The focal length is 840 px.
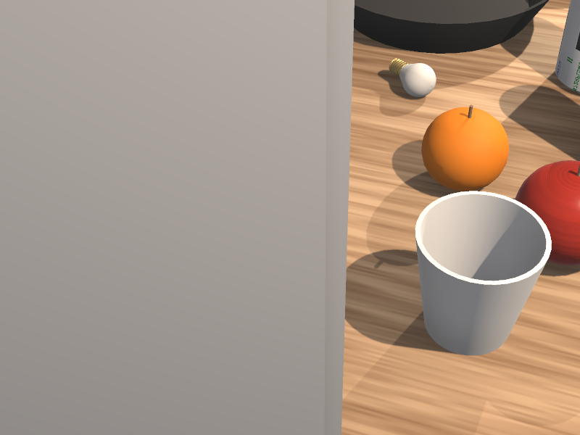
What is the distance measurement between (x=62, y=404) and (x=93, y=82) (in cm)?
17.3

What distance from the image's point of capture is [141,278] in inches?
12.50

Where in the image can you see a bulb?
(414, 77)

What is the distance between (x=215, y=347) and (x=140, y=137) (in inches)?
4.36

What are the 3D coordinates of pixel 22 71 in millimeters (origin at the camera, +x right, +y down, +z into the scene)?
(-81, -44, 254)

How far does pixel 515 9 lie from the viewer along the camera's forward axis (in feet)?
2.719

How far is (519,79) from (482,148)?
17.9cm

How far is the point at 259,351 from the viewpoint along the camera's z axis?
350 millimetres

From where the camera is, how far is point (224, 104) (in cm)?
26.4

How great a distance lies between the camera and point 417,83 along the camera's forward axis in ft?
2.334

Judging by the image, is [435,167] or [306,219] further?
[435,167]

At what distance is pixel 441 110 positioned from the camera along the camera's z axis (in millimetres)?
716

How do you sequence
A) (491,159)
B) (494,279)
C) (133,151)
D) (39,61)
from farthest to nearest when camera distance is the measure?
(491,159), (494,279), (133,151), (39,61)

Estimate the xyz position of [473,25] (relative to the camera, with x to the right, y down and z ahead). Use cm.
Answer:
(16.1, -16.9, 73.8)

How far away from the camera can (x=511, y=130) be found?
0.694 m

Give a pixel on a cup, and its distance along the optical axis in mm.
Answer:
[478,252], 543 mm

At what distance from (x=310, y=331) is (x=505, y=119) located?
1.383 ft

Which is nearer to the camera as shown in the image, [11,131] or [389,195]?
[11,131]

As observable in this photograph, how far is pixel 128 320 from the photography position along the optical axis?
1.094 ft
